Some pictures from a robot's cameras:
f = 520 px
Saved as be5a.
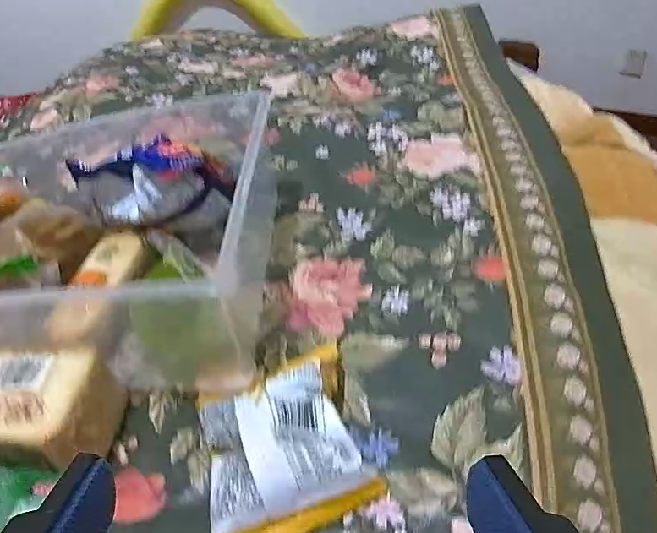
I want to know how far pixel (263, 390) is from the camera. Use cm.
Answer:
19.6 cm
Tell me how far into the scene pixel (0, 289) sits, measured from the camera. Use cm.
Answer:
23.7 cm
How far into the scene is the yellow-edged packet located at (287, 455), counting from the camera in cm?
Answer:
17.3 cm
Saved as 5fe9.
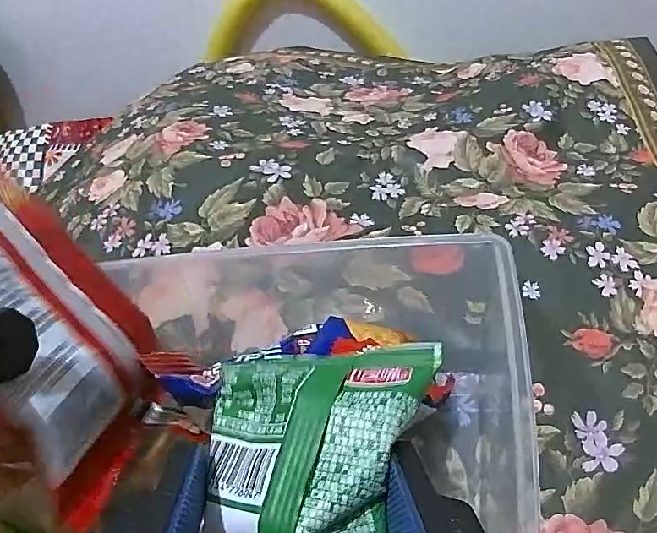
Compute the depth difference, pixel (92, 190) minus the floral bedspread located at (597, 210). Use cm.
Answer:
8.6 cm
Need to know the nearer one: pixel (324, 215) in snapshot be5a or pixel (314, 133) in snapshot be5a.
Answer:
pixel (324, 215) in snapshot be5a
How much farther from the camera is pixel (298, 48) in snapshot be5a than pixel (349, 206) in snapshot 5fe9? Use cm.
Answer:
36.0 cm
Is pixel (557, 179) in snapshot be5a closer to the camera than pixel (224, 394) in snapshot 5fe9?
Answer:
no
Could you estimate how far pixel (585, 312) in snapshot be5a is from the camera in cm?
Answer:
23.5 cm
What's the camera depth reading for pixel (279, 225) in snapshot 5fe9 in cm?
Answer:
30.2 cm
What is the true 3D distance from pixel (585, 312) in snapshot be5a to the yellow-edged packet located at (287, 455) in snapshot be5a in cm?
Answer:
16.1 cm
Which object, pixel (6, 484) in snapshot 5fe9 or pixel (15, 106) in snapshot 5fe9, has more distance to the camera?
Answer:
pixel (15, 106) in snapshot 5fe9
